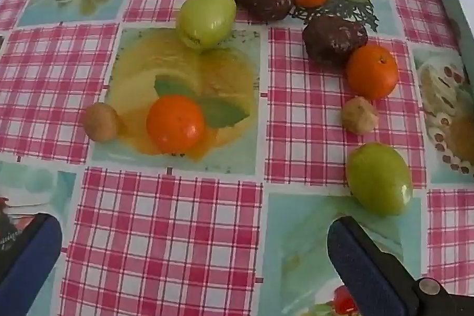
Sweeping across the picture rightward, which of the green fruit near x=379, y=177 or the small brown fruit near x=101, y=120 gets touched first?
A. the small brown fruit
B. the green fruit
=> A.
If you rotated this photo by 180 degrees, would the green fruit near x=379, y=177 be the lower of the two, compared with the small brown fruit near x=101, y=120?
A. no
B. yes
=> A.
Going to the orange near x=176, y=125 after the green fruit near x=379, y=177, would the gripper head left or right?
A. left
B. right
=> A.
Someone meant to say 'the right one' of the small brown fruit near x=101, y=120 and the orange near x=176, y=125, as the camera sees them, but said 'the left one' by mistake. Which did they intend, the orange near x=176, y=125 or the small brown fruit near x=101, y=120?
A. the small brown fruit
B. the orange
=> B.
